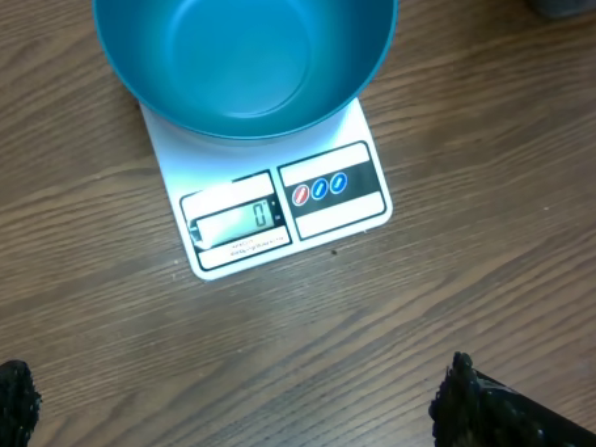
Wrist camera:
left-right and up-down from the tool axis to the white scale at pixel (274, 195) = Right by 0.02 meters; down by 0.04 meters.
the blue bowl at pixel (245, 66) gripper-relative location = Right by 0.00 meters; up by 0.05 meters; forward by 0.25 meters.
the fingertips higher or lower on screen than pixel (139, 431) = Higher.
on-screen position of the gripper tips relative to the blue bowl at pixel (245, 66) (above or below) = Below.
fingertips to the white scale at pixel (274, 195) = 0.22 meters.
